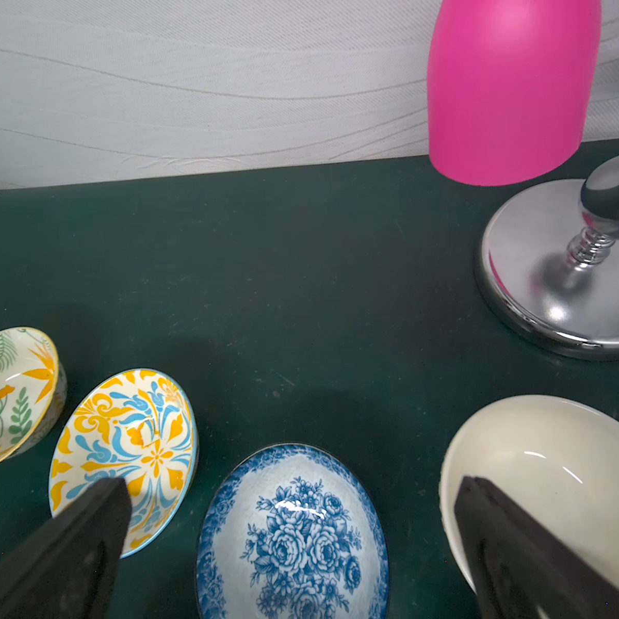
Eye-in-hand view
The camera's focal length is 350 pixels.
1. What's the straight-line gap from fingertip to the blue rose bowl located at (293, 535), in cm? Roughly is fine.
16
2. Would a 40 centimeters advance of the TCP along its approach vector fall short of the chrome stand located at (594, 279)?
No
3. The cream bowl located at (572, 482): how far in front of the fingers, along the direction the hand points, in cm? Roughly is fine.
8
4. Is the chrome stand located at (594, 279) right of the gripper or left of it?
right
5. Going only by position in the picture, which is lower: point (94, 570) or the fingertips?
Point (94, 570)
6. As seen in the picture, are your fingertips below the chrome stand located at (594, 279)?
Yes
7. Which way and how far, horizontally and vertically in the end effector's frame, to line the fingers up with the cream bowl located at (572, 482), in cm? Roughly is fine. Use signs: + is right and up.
(18, -10)
